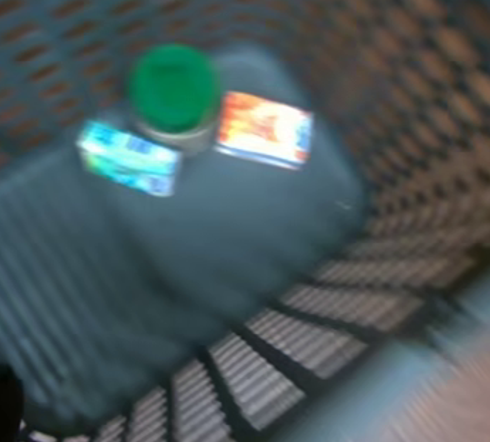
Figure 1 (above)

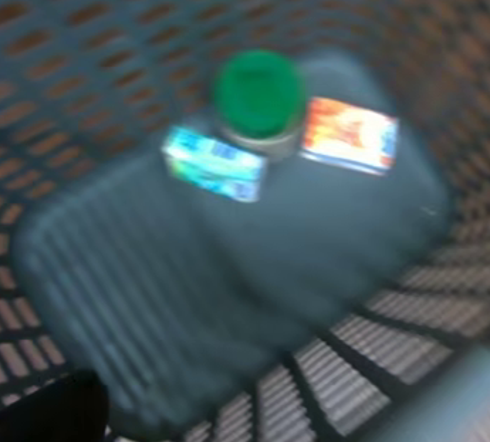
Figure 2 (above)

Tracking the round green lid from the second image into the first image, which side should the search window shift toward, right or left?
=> left
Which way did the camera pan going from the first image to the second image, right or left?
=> left
